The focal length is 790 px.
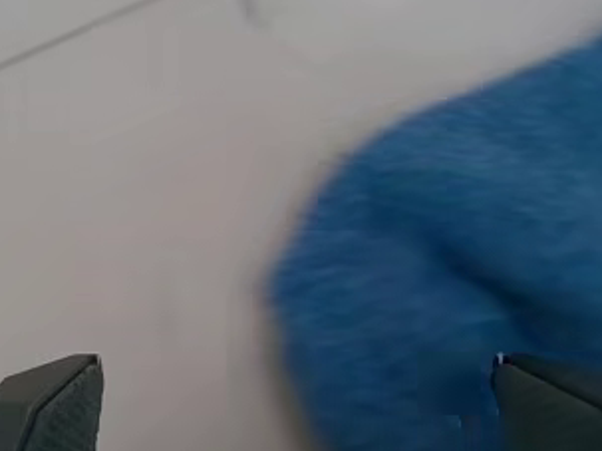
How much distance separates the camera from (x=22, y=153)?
0.423 ft

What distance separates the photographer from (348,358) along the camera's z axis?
0.108 metres

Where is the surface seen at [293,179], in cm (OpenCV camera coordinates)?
(-0.1, -0.7, 12.7)

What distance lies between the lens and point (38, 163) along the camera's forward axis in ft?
0.420

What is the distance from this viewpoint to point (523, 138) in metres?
0.135

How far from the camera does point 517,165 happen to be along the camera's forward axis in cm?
12.9

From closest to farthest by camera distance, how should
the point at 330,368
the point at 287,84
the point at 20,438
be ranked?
the point at 20,438
the point at 330,368
the point at 287,84

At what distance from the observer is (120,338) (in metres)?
0.107

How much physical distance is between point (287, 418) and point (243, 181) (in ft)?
0.134

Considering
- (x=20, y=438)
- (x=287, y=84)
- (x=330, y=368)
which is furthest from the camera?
(x=287, y=84)

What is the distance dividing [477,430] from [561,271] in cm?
2.6

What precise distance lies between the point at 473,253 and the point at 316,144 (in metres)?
0.034

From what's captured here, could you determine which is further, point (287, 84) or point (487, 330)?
point (287, 84)

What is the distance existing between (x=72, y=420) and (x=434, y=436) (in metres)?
0.047

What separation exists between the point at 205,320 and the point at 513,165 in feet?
0.180

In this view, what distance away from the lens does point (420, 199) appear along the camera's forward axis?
0.120m

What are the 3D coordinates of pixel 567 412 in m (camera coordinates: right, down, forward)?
(0.028, 0.020, 0.083)

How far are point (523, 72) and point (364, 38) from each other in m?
0.029

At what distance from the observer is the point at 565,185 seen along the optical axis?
0.128 metres

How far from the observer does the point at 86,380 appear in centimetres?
9.4

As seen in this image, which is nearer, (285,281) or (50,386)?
(50,386)

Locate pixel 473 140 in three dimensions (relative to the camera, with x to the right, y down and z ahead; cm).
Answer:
(2.7, -1.3, 13.2)

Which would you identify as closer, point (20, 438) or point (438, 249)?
point (20, 438)
